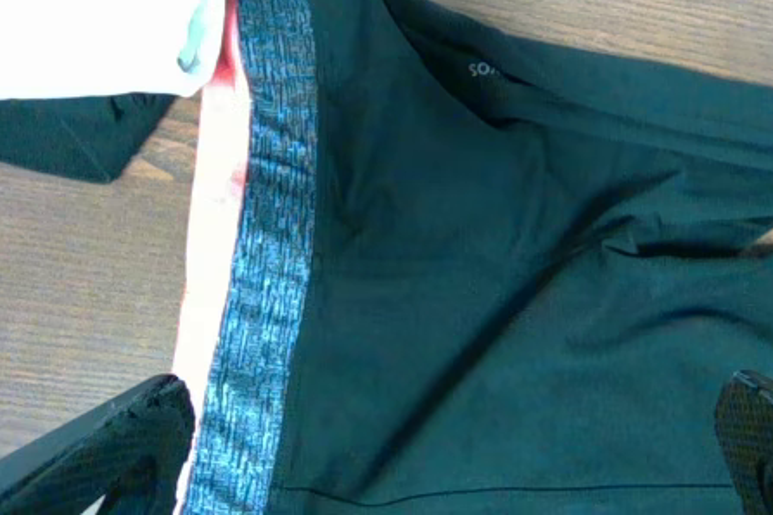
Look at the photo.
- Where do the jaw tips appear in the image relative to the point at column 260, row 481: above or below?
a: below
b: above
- b
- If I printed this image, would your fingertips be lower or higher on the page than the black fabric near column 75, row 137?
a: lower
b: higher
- a
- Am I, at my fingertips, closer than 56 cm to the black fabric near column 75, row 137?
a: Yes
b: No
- a
